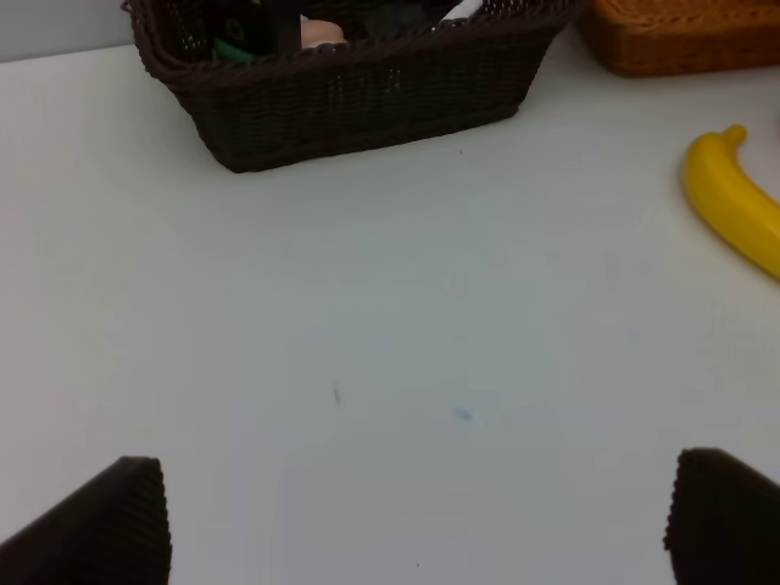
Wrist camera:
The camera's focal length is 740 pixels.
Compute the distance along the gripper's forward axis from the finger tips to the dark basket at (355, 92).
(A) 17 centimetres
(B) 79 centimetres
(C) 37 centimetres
(C) 37 centimetres
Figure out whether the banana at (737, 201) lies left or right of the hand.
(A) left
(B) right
(B) right
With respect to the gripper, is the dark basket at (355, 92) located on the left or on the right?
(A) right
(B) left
(B) left
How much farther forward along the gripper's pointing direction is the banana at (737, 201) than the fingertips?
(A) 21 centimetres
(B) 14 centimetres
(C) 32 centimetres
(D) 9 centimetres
(C) 32 centimetres
